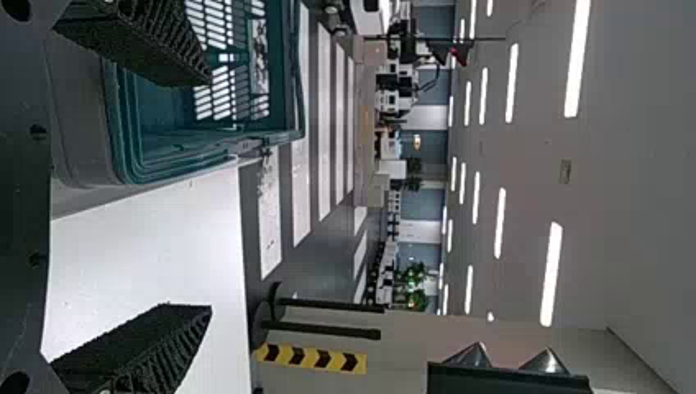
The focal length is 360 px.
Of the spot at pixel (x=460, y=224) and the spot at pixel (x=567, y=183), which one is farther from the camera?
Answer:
the spot at pixel (x=460, y=224)
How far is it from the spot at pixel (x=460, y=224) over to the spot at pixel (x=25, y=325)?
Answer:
approx. 1072 cm
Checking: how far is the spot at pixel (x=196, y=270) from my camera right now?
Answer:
approx. 51 cm
